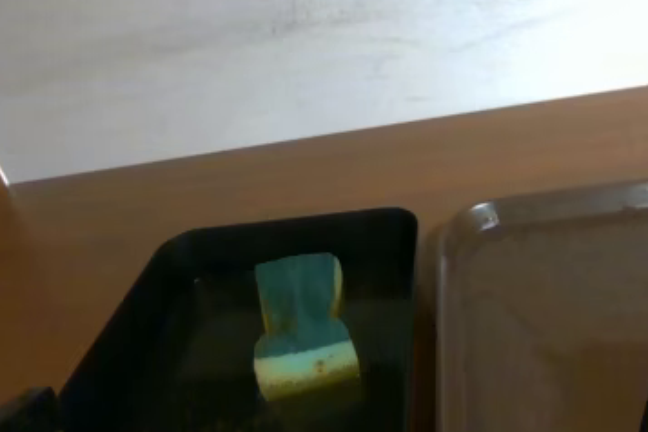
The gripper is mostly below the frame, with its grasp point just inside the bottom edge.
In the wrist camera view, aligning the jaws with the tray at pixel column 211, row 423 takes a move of 8.0 centimeters left and 17.6 centimeters down.
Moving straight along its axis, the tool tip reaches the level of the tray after 16.5 centimeters.
